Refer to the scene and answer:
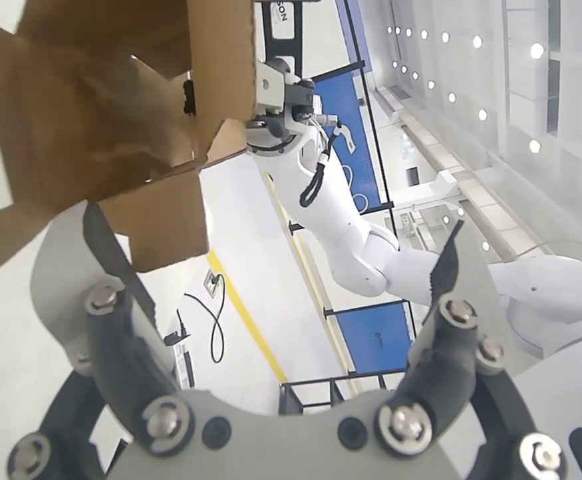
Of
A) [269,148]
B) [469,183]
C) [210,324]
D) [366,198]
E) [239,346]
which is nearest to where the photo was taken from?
[269,148]

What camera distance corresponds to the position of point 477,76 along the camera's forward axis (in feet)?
15.95

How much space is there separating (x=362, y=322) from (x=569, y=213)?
10.652 ft

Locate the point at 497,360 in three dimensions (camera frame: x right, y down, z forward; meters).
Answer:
(0.050, 0.029, 0.078)

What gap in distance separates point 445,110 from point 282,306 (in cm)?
546.3

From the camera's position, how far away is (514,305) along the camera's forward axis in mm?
451

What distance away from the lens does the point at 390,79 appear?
20.991 feet

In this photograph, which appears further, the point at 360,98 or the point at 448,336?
the point at 360,98

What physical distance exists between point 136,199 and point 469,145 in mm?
6592

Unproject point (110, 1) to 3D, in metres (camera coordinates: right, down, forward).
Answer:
(-0.070, -0.091, 0.109)

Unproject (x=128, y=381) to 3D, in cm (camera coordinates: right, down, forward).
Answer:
(-3.4, 3.0, 6.8)

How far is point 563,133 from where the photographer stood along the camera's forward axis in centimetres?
383.9

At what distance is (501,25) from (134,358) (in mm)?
5796

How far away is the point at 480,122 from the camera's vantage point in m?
5.28

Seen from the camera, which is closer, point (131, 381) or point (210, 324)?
point (131, 381)

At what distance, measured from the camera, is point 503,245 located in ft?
15.91

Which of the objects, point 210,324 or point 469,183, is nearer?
point 210,324

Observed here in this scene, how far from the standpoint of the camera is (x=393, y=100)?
6036mm

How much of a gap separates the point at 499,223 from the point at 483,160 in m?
1.23

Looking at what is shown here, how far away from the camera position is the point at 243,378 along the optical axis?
1.95 m

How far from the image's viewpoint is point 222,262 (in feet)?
6.49

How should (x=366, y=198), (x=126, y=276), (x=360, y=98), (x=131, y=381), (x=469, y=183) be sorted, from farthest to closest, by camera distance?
(x=469, y=183), (x=366, y=198), (x=360, y=98), (x=126, y=276), (x=131, y=381)

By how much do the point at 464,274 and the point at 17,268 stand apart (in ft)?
1.16
